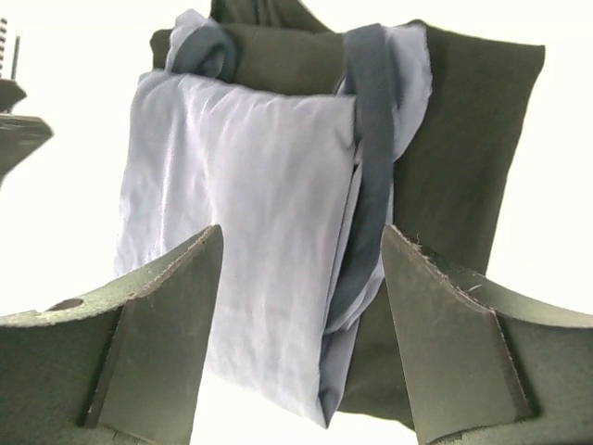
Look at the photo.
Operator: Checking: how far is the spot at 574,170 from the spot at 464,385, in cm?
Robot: 18.3 cm
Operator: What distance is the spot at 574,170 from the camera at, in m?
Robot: 0.203 m
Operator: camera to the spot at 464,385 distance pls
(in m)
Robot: 0.081 m
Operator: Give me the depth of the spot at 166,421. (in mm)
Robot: 95 mm
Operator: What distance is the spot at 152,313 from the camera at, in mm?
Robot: 84 mm
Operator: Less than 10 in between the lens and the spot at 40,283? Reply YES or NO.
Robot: NO
